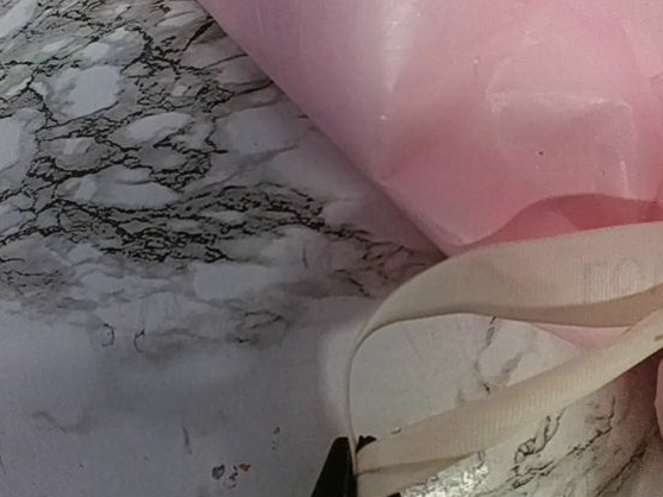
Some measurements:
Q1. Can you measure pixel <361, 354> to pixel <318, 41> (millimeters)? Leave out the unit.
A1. 81

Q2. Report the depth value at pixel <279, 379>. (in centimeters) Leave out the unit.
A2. 10.5

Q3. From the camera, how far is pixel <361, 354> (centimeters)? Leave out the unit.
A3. 10.9

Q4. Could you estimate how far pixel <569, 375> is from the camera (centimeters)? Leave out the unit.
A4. 6.5

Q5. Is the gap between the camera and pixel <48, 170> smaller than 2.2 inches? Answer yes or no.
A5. No

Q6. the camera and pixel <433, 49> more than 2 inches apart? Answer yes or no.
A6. Yes

